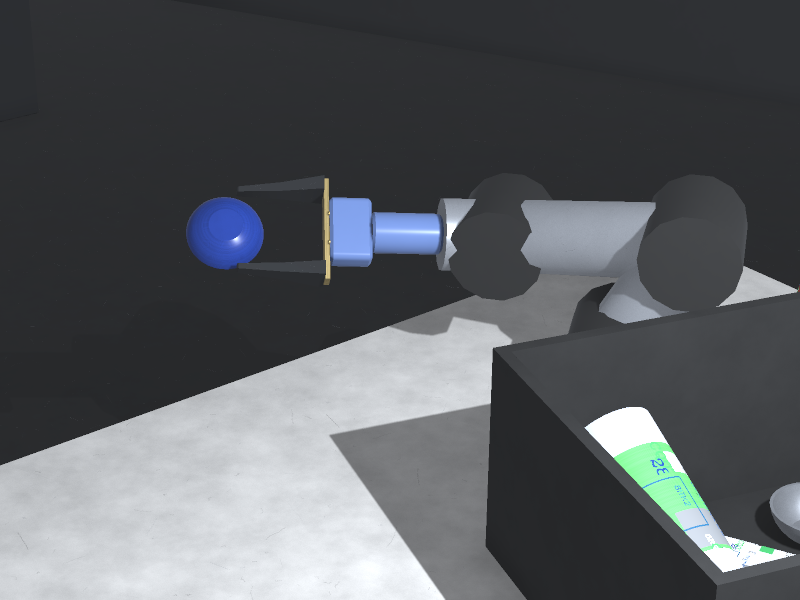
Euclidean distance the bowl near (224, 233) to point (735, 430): 0.58 m
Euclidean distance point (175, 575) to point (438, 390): 0.44 m
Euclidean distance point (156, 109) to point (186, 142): 0.25 m
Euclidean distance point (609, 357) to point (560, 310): 0.52 m
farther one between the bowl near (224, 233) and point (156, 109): point (156, 109)
